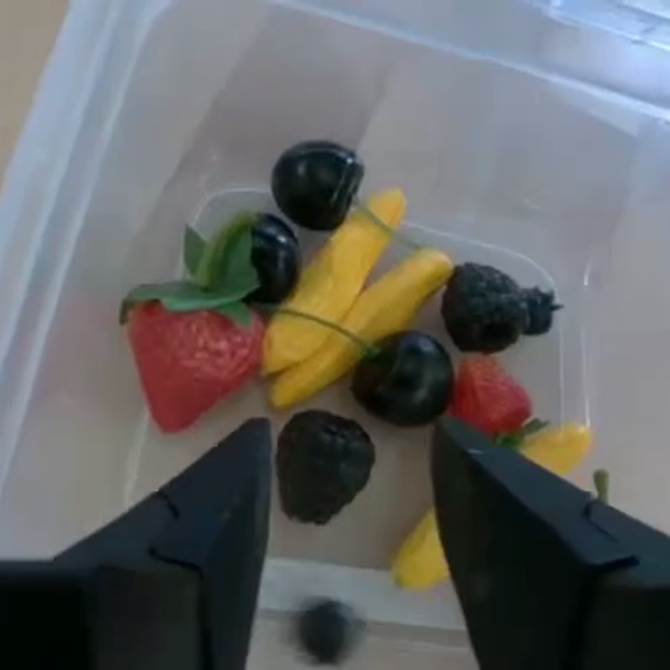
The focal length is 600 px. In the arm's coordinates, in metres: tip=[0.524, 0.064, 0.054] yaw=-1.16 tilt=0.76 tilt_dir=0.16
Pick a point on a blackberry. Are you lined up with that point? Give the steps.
Blackberry: pixel (326, 464)
Spot straight below the gripper: (303, 470)
Offset right in the picture ≈ 0.006 m
Offset up in the picture ≈ 0.002 m
Picture right, in the arm's axes = (cos(yaw), sin(yaw)) = (cos(-1.16), sin(-1.16)) = (0.399, -0.917)
Picture up, in the arm's axes = (-sin(yaw), cos(yaw)) = (0.917, 0.399)
Move = offset right × picture right + offset up × picture up = 0.006 × (0.399, -0.917) + 0.002 × (0.917, 0.399) = (0.004, -0.005) m
New position = tip + move = (0.524, 0.064) + (0.004, -0.005) = (0.528, 0.059) m
Length of the move = √(0.004² + (-0.005)²) = 0.006 m
Lined up (within 0.02 m)? 0.006 < 0.02, so yes
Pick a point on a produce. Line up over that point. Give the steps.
Produce: pixel (343, 296)
Spot straight below the gripper: (303, 470)
Offset right in the picture ≈ 0.011 m
Offset up in the picture ≈ 0.042 m
Picture right, in the arm's axes = (cos(yaw), sin(yaw)) = (cos(-1.16), sin(-1.16)) = (0.399, -0.917)
Picture up, in the arm's axes = (-sin(yaw), cos(yaw)) = (0.917, 0.399)
Move = offset right × picture right + offset up × picture up = 0.011 × (0.399, -0.917) + 0.042 × (0.917, 0.399) = (0.043, 0.007) m
New position = tip + move = (0.524, 0.064) + (0.043, 0.007) = (0.567, 0.071) m
Length of the move = √(0.043² + 0.007²) = 0.044 m
Already lined up (within 0.02 m)? 0.044 ≥ 0.02, so no
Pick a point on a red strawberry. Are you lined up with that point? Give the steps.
Red strawberry: pixel (188, 358)
Spot straight below the gripper: (303, 470)
Offset right in the picture ≈ -0.027 m
Offset up in the picture ≈ 0.021 m
Picture right, in the arm's axes = (cos(yaw), sin(yaw)) = (cos(-1.16), sin(-1.16)) = (0.399, -0.917)
Picture up, in the arm's axes = (-sin(yaw), cos(yaw)) = (0.917, 0.399)
Move = offset right × picture right + offset up × picture up = -0.027 × (0.399, -0.917) + 0.021 × (0.917, 0.399) = (0.008, 0.033) m
New position = tip + move = (0.524, 0.064) + (0.008, 0.033) = (0.532, 0.097) m
Length of the move = √(0.008² + 0.033²) = 0.034 m
Lined up (within 0.02 m)? 0.034 ≥ 0.02, so no
